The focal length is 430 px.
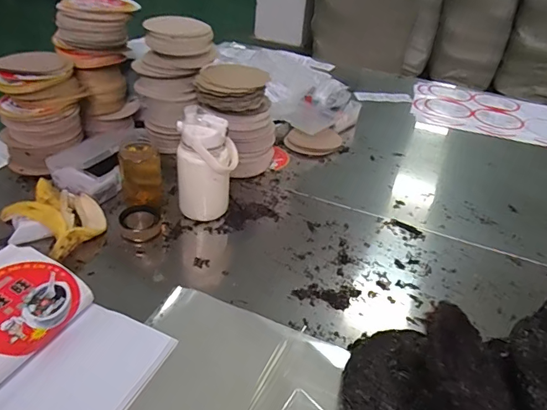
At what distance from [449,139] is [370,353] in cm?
86.3

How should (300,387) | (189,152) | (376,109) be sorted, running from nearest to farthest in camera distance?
(300,387), (189,152), (376,109)

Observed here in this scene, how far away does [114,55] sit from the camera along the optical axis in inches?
38.75

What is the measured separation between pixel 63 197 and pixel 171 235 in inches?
8.75

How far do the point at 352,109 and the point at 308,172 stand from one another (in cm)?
30.7

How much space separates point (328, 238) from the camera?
33.77 inches

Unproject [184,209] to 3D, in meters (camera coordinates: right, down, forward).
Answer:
(-0.181, 0.009, 0.868)

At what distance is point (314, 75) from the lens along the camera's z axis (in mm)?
1440

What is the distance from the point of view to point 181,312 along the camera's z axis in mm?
663

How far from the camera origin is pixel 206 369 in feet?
1.943

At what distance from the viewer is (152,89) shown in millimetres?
967

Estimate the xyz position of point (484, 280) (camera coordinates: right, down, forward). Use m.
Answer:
(0.394, 0.141, 0.808)

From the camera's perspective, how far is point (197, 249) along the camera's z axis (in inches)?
36.28

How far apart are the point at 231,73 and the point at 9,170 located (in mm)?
516

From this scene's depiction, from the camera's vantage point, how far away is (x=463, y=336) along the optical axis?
56.8 centimetres

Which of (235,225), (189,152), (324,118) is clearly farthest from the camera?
(324,118)

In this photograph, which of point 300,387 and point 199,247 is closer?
point 300,387

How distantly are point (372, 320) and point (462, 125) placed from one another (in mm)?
906

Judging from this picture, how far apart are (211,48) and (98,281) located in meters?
0.569

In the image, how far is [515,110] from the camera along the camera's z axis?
1490 mm

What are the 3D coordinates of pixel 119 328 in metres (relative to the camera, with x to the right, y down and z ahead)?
(-0.225, 0.181, 0.621)

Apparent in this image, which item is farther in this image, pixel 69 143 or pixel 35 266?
pixel 69 143

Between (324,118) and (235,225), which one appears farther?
(324,118)
